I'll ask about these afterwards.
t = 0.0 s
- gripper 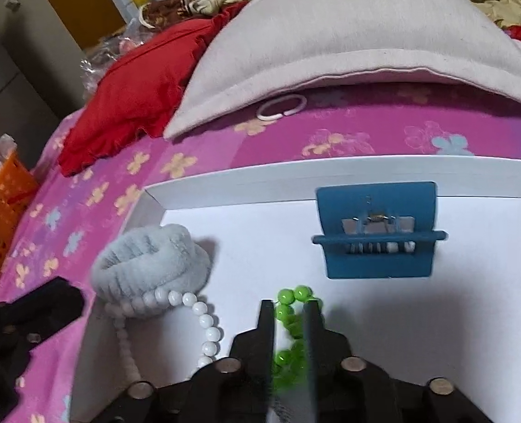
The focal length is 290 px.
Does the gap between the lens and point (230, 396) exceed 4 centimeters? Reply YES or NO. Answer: YES
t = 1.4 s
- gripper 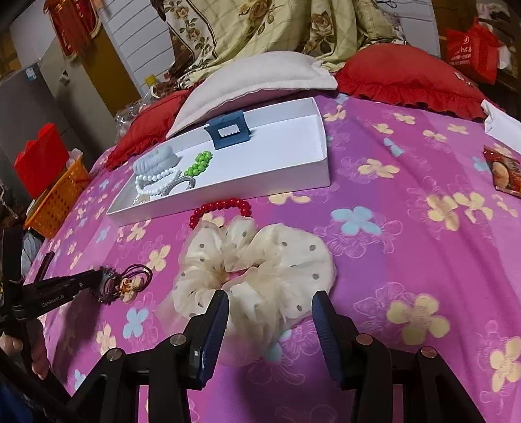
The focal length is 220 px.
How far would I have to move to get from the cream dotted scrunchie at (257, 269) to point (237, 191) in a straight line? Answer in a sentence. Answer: A straight line from the cream dotted scrunchie at (257, 269) to point (237, 191) would be 11.1 centimeters long.
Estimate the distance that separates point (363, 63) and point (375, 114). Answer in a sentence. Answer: The direct distance between point (363, 63) and point (375, 114) works out to 18.5 centimeters.
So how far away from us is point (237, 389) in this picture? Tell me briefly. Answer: The distance from the camera to point (237, 389) is 11.3 centimeters.
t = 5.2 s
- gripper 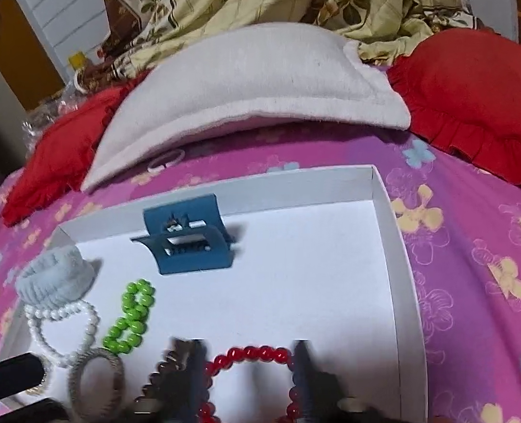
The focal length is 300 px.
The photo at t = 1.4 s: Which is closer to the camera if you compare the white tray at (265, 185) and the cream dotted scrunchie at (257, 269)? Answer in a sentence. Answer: Looking at the white tray at (265, 185) and the cream dotted scrunchie at (257, 269), the camera sits closer to the cream dotted scrunchie.
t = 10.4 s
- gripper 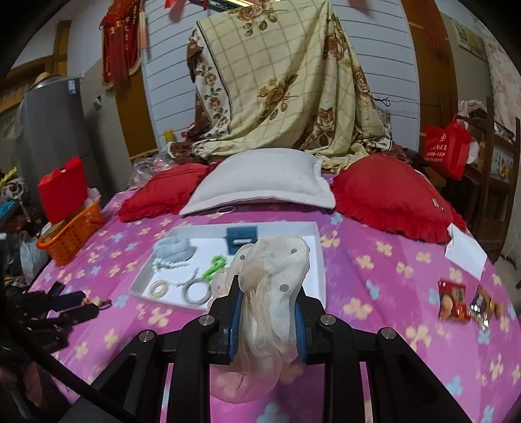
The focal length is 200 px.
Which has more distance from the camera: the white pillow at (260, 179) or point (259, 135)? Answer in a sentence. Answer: Given point (259, 135) and the white pillow at (260, 179), the farther one from the lens is point (259, 135).
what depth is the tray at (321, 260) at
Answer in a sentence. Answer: The range from the camera to the tray at (321, 260) is 31.8 centimeters.
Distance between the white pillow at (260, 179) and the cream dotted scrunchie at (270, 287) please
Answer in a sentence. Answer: The segment joining the white pillow at (260, 179) and the cream dotted scrunchie at (270, 287) has a length of 44.2 centimeters.
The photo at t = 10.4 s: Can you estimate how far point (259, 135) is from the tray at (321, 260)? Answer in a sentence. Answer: Measured in 3D, the distance from the tray at (321, 260) to point (259, 135) is 80.4 centimeters.
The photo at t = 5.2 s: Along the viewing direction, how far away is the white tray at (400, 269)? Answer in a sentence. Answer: The estimated depth of the white tray at (400, 269) from the camera is 15.5 centimeters.
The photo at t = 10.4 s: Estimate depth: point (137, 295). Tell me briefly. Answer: The image puts point (137, 295) at a depth of 29.8 centimeters.
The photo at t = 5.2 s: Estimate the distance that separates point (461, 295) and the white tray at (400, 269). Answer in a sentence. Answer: The distance from point (461, 295) to the white tray at (400, 269) is 5.1 centimeters.
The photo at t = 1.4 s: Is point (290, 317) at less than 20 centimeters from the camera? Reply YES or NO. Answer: YES
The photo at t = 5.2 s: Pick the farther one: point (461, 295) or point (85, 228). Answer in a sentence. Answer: From the camera's viewpoint, the farther of point (461, 295) and point (85, 228) is point (85, 228).
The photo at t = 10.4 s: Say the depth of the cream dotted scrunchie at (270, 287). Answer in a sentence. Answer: From where the picture was taken, the cream dotted scrunchie at (270, 287) is about 9.6 centimeters away.
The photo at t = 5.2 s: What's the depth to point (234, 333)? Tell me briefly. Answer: Looking through the camera, point (234, 333) is about 17.8 centimeters away.
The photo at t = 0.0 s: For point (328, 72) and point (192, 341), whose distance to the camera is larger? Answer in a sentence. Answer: Of point (328, 72) and point (192, 341), the more distant from the viewpoint is point (328, 72).
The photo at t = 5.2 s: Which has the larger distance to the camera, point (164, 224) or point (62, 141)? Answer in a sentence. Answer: Between point (62, 141) and point (164, 224), the one that lies farther from the camera is point (62, 141).
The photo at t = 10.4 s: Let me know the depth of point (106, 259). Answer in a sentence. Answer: From the look of it, point (106, 259) is 44.6 centimeters from the camera.
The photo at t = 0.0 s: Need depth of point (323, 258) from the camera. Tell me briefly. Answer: The distance between the lens and point (323, 258) is 17.3 centimeters.
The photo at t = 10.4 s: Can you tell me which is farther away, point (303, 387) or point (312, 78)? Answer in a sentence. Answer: As for point (303, 387) and point (312, 78), the farther away is point (312, 78).
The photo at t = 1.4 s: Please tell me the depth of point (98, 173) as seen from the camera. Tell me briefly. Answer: Point (98, 173) is at a depth of 66.0 centimeters.
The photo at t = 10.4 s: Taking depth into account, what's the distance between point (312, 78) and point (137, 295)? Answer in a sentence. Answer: The real-world distance between point (312, 78) and point (137, 295) is approximately 101.1 centimeters.
